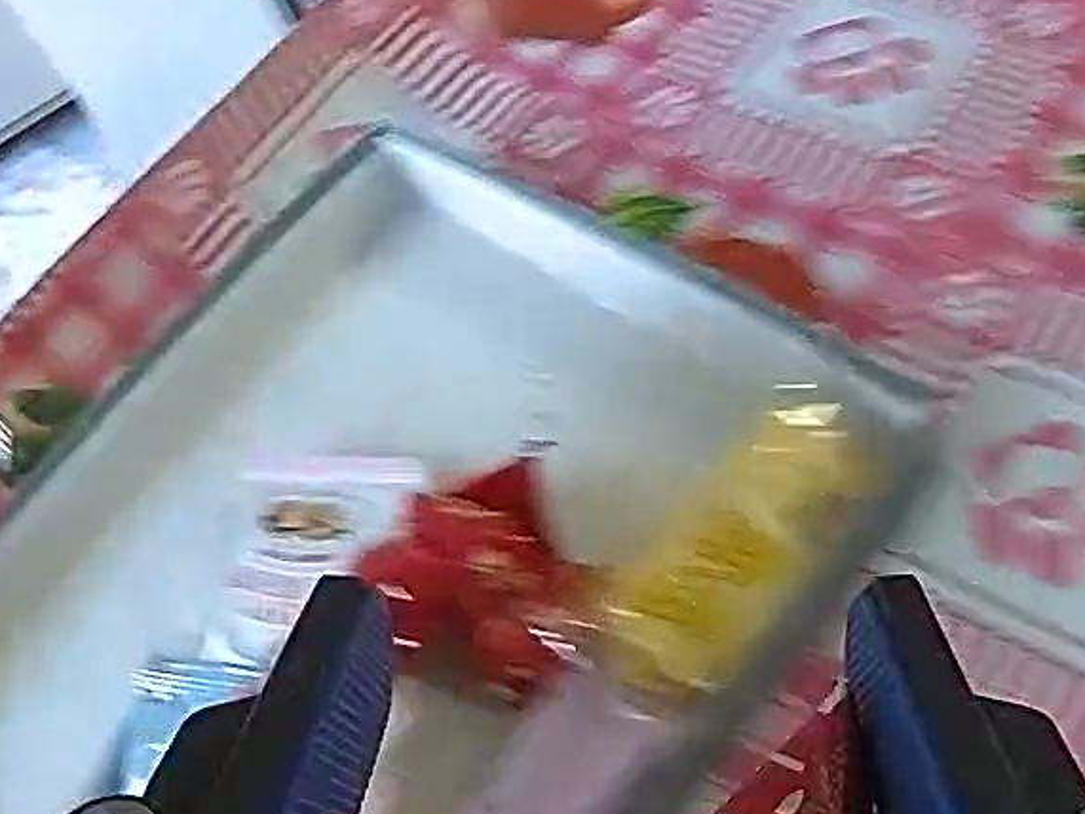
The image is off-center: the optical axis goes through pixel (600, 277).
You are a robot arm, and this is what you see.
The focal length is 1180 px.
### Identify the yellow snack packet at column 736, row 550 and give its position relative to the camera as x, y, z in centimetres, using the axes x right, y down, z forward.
(2.6, 5.5, 25.6)

